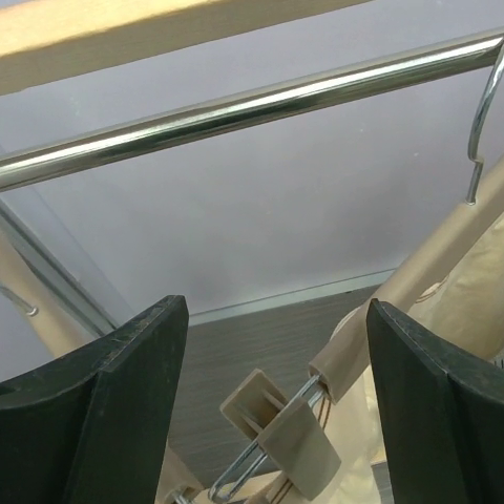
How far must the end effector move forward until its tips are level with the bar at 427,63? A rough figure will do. ~4 centimeters
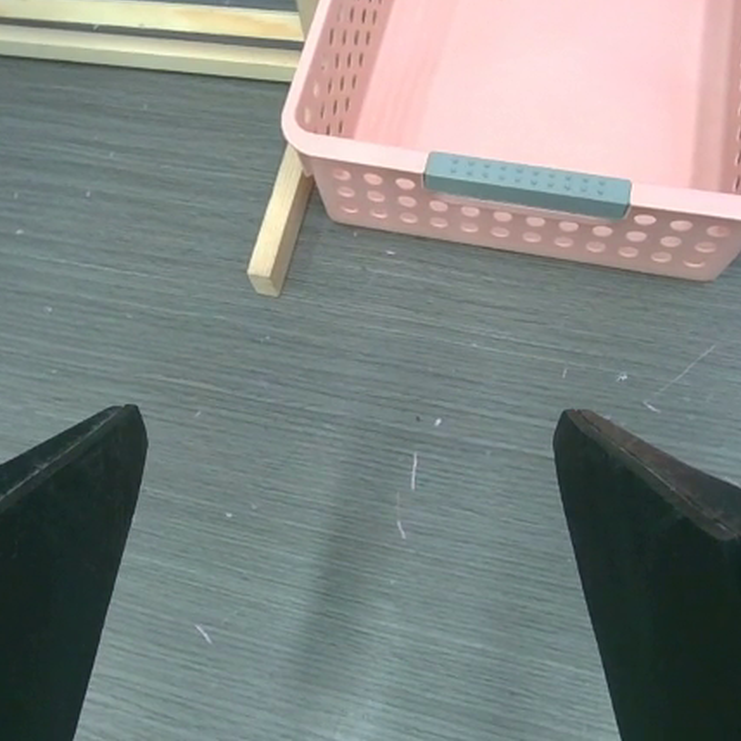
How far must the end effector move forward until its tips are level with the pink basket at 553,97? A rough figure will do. ~27 centimeters
